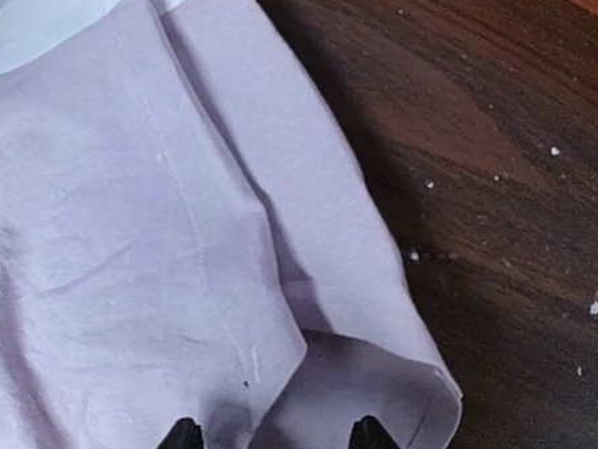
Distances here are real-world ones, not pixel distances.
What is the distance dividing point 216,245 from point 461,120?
0.067 meters

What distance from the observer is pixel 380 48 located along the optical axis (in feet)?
0.355

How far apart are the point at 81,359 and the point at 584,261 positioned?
133 mm

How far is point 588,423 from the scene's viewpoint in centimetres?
9.0

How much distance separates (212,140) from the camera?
108 mm

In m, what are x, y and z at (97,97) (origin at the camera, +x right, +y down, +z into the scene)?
(-0.057, -0.036, 0.117)

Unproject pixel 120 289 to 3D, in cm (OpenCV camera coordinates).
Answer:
(-4.6, 1.8, 11.1)

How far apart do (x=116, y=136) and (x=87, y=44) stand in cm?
3.4

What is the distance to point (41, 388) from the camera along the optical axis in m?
0.112

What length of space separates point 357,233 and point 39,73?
0.362 ft

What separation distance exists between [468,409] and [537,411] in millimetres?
18

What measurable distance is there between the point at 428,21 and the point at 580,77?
0.043 m

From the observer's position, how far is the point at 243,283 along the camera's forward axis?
105 mm

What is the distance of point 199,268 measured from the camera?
108 mm

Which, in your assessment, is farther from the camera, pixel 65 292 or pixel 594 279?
pixel 65 292

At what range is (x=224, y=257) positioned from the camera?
10.7cm

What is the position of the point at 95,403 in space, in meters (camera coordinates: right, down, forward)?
(-0.056, 0.051, 0.112)

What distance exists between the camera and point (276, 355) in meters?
0.102

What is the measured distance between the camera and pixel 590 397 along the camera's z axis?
91 mm
